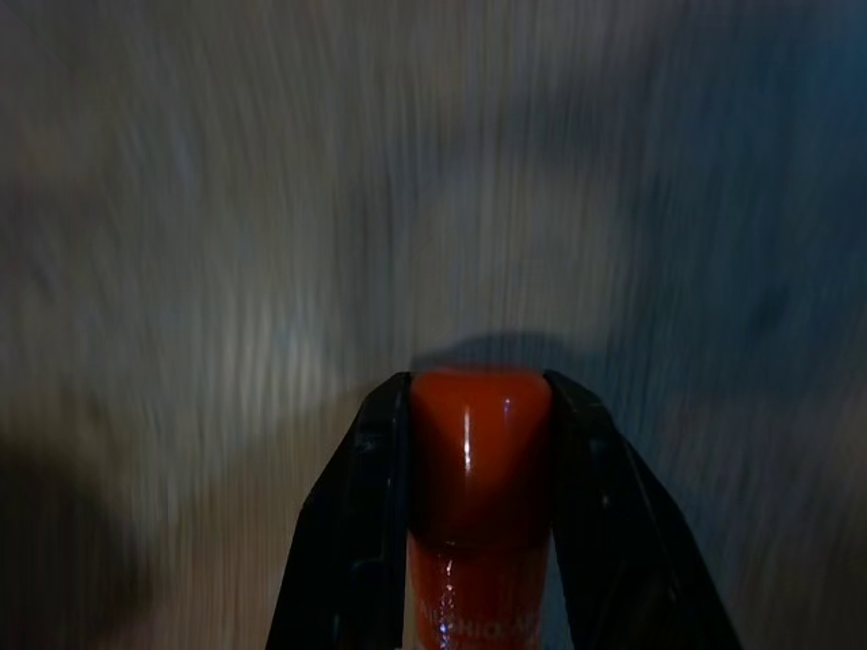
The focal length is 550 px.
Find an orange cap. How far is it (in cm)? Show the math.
Location: (480, 420)
Edge pixels: (480, 370), (480, 547)
Apparent span = 547 - 370 = 177 px
Real span ~ 2.9 cm
Distance from the camera = focal length * real span / apparent span = 550 * 2.9 / 177 = 9.0 cm
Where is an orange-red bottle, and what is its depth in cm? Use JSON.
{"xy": [480, 520], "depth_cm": 9.0}
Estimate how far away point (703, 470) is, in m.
0.12
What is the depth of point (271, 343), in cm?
12.3
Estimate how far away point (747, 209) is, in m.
0.12
